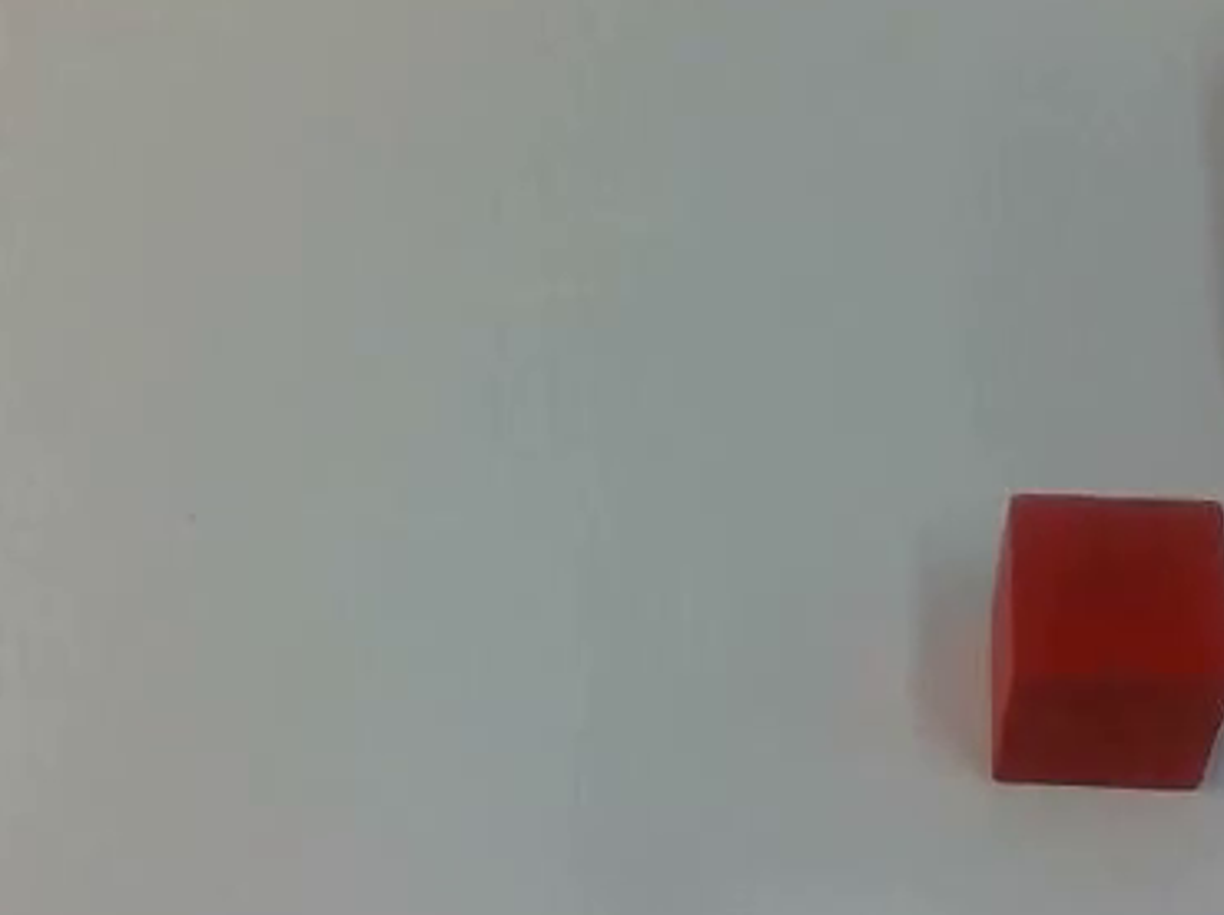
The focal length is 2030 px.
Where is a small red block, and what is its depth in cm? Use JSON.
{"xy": [1112, 618], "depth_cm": 44.6}
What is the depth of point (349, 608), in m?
0.515
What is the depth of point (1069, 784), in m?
0.478
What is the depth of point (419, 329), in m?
0.573
